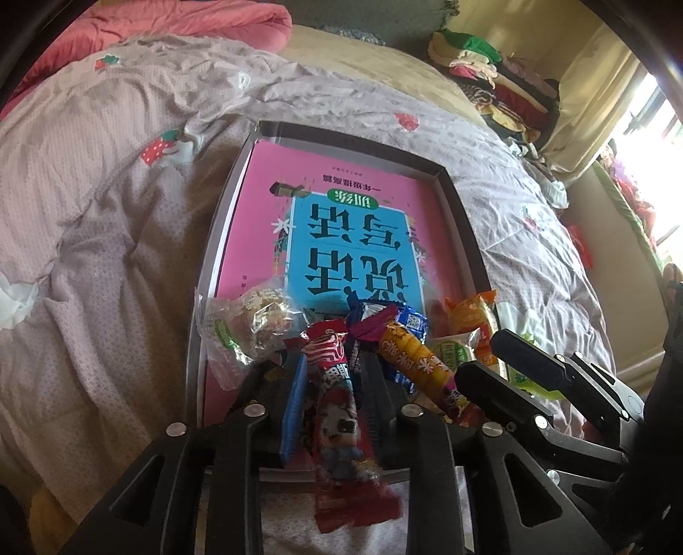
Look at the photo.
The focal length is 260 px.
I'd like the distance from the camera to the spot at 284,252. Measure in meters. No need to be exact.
0.20 m.

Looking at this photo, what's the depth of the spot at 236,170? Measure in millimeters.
It's 190 mm away.

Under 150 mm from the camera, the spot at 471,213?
no

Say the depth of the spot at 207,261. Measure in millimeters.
That's 151 mm.

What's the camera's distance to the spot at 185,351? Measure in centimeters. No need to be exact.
Somewhere near 14 cm.

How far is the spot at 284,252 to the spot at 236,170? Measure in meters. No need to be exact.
Just about 0.08 m.

